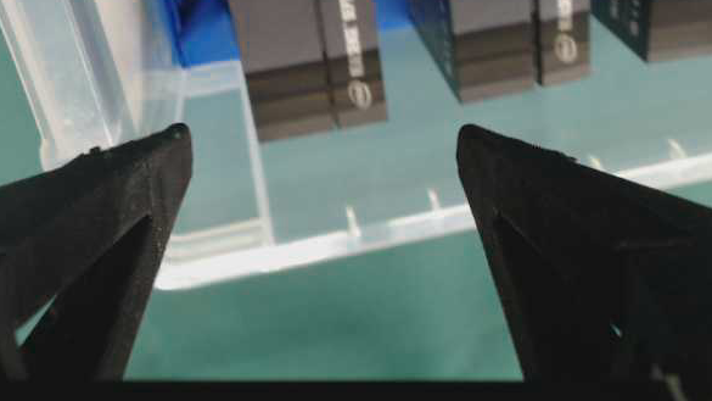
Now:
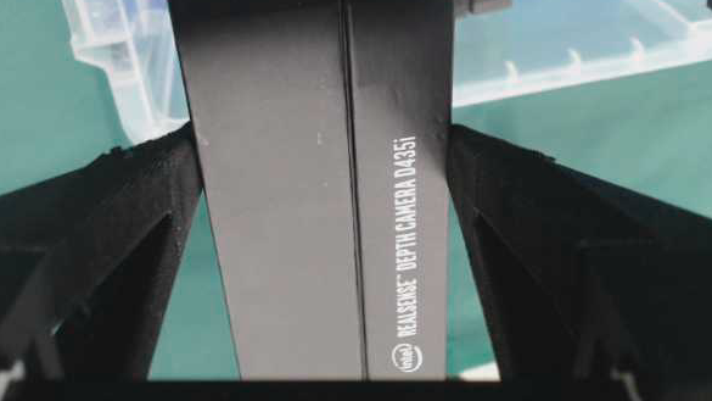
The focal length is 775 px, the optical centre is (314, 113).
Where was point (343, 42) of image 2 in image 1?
out of view
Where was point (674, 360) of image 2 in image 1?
on the gripper
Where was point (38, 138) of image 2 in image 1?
hidden
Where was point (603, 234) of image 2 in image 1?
on the gripper
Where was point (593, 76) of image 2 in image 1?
[699, 176]
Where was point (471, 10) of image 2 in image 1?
[540, 85]
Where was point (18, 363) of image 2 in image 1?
on the gripper
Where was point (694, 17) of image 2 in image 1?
out of view
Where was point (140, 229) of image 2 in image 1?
on the gripper
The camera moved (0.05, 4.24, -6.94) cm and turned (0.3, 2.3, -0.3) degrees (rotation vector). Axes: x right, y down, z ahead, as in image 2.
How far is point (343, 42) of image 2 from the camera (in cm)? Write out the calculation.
Same point in image 1: out of view, so can't triangulate
Depth by eye ~ 14.0 cm
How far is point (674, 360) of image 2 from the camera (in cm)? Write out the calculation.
Same point in image 1: it moves with the camera, so can't triangulate
Depth by eye ~ 8.3 cm
